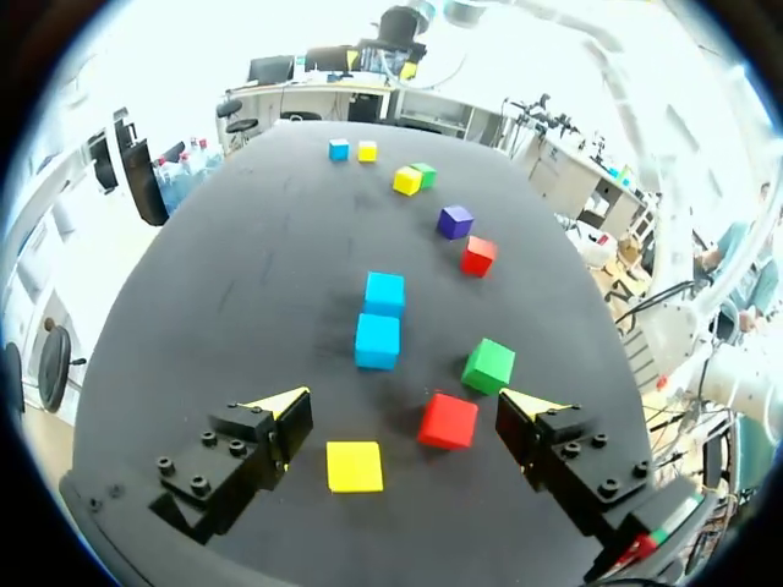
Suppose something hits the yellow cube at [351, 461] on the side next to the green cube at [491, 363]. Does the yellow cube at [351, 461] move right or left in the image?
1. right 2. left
2. left

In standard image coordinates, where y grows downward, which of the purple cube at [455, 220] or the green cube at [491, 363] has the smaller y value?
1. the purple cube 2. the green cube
1. the purple cube

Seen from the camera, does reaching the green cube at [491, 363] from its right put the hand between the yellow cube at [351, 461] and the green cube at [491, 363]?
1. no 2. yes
1. no

